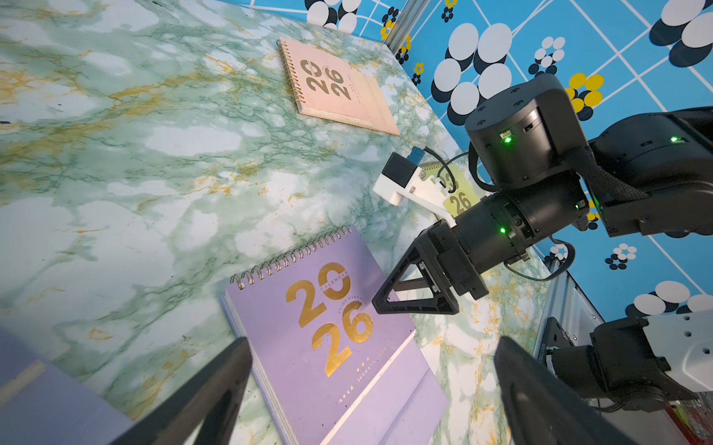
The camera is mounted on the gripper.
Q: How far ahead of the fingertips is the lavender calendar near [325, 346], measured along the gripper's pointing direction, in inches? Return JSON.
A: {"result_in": 3.4}
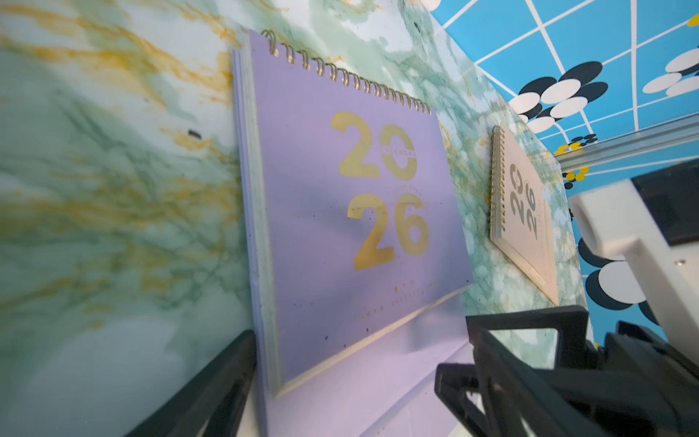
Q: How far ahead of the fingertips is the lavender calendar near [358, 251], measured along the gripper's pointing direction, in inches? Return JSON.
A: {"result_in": 1.7}
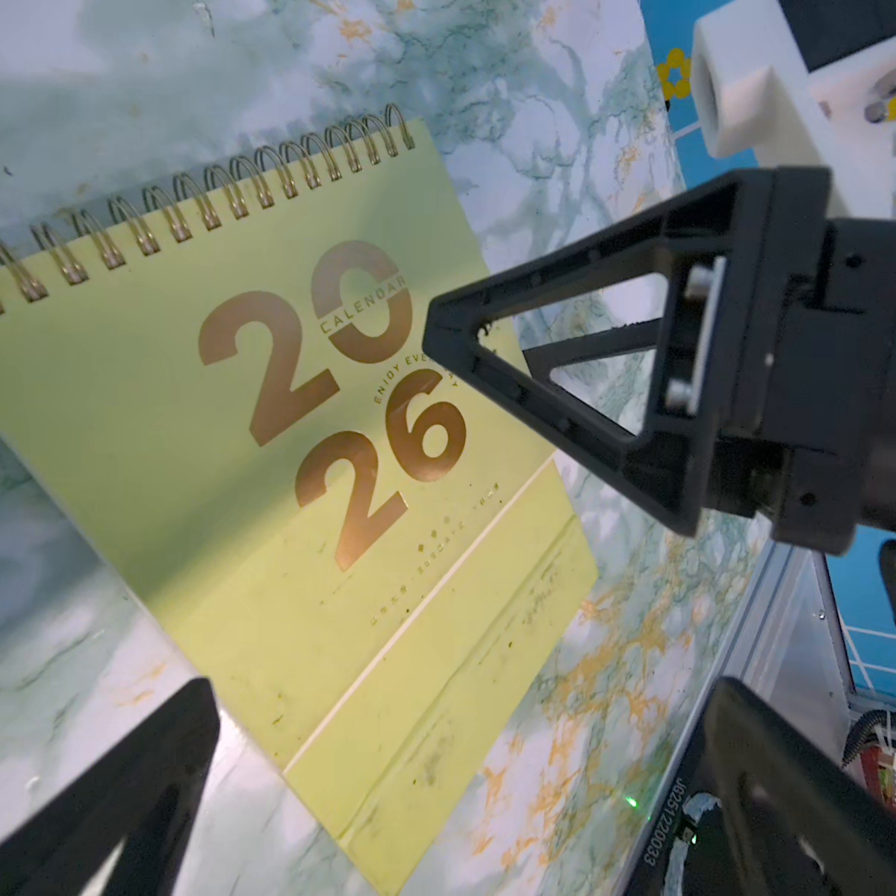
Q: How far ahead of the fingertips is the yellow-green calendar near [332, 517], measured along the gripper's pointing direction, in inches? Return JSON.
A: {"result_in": 2.7}
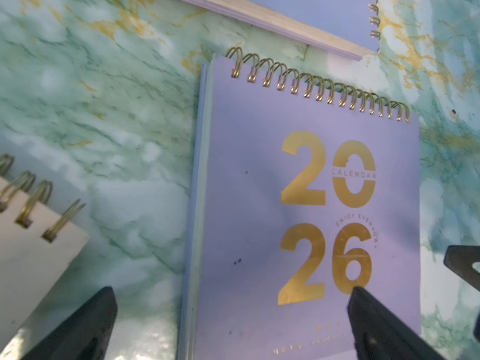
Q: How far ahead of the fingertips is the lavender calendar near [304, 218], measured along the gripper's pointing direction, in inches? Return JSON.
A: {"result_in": 1.6}
